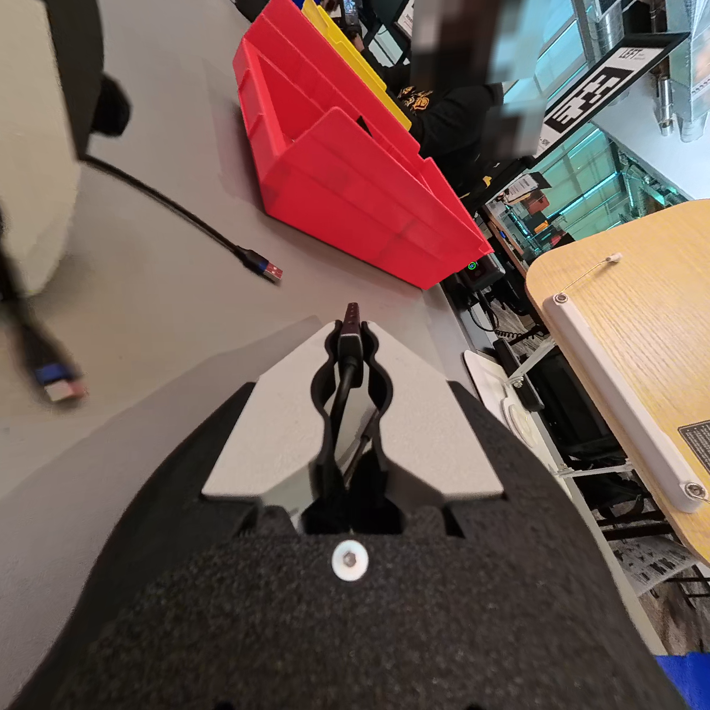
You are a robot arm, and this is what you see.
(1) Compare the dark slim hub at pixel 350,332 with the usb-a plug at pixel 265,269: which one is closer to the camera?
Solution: dark slim hub
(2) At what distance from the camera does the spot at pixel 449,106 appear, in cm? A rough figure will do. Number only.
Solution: 97
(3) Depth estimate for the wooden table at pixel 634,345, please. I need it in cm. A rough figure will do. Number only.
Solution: 30
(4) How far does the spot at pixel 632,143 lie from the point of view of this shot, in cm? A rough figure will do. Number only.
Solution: 436
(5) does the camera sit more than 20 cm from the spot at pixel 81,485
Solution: no
